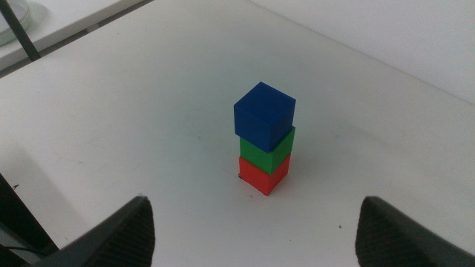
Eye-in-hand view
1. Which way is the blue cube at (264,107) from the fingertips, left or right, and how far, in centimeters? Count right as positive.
+2.1
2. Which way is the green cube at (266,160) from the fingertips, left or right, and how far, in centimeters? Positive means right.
+2.6
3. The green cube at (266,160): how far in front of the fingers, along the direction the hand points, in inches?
10.5
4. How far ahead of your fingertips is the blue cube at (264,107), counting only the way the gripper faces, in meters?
0.247
